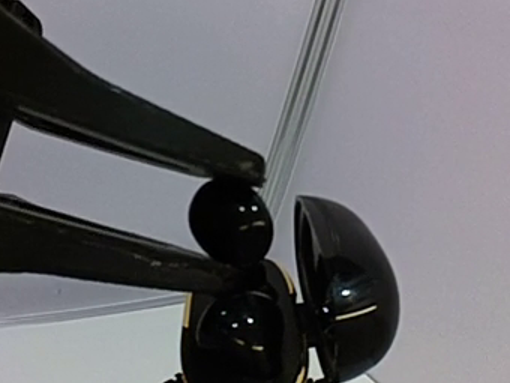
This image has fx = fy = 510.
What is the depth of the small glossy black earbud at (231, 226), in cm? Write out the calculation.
Actual size ≈ 1.5 cm
Endpoints: (231, 180), (231, 265)
Size in the image = 265 − 180 = 85 px
Distance from the camera = focal length × actual size ÷ size in the image = 510 × 1.5 ÷ 85 = 9.0 cm
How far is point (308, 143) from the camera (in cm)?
77.7
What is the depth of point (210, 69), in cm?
66.7
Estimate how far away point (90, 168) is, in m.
0.627
